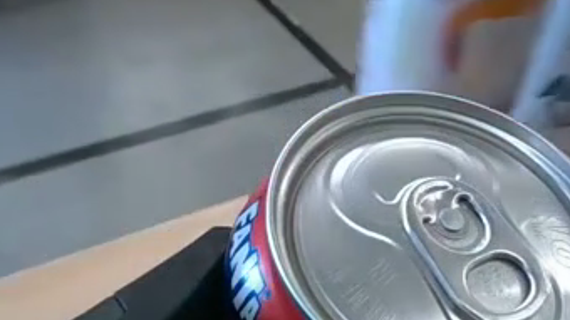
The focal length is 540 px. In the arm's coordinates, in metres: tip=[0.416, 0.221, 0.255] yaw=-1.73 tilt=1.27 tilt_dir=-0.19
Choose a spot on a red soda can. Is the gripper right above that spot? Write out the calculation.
Red soda can: at (430, 248)
Going straight down, the gripper lands at: (396, 254)
Offset right in the picture ≈ 0.000 m
Offset up in the picture ≈ -0.020 m
Picture right, in the arm's axes = (cos(yaw), sin(yaw)) = (cos(-1.73), sin(-1.73)) = (-0.159, -0.987)
Picture up, in the arm's axes = (-sin(yaw), cos(yaw)) = (0.987, -0.159)
Move = offset right × picture right + offset up × picture up = 0.000 × (-0.159, -0.987) + (-0.020) × (0.987, -0.159) = (-0.020, 0.003) m
Target = tip + move = (0.416, 0.221) + (-0.020, 0.003) = (0.396, 0.224) m
Length of the move = √((-0.020)² + 0.003²) = 0.02022 m
Lined up (within 0.02 m)? 0.02022 ≥ 0.02, so no
